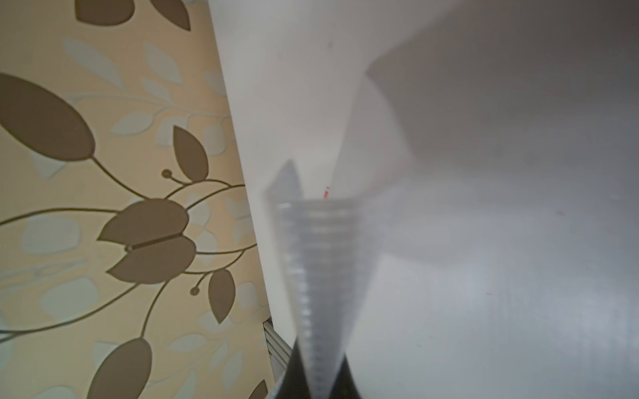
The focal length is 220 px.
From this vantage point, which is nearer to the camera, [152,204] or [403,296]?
[403,296]

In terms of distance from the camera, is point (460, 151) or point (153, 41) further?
point (153, 41)

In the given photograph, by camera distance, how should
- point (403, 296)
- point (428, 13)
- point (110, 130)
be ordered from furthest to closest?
point (110, 130)
point (403, 296)
point (428, 13)

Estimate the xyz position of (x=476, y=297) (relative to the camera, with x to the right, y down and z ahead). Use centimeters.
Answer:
(10.6, 6.3, 15.0)

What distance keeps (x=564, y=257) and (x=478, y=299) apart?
0.176 feet

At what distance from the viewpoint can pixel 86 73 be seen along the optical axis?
1.252 ft

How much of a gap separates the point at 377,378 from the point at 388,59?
299 mm

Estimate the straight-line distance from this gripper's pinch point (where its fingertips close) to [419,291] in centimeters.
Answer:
12.3

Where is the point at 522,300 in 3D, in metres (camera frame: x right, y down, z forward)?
(0.119, 0.056, 0.130)

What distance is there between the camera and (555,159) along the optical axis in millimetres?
108

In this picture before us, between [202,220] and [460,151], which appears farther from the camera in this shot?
[202,220]

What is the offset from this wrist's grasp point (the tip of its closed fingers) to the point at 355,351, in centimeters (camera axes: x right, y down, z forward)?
(4.6, 12.6, 17.8)

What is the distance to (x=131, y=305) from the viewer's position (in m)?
0.408

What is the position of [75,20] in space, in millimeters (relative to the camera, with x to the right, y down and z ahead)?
(-410, -280, 375)

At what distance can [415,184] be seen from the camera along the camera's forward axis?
0.547ft

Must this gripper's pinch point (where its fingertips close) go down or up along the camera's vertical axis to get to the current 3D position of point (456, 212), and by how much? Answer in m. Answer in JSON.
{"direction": "up", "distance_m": 0.041}

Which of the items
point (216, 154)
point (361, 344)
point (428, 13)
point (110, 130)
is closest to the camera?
point (428, 13)

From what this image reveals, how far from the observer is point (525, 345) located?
5.28 inches

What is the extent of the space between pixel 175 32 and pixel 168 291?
1.612 feet

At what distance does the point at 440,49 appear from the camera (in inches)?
5.35

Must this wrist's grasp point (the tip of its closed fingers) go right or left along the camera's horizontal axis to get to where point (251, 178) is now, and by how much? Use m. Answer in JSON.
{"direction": "left", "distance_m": 0.126}

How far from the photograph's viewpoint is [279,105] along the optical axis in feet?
0.955

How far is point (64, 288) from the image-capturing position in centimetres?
35.9

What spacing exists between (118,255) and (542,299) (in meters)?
0.558

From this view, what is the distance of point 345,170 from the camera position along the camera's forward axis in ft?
0.724

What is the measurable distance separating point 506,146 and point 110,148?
550 mm

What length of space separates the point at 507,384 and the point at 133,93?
62.0 centimetres
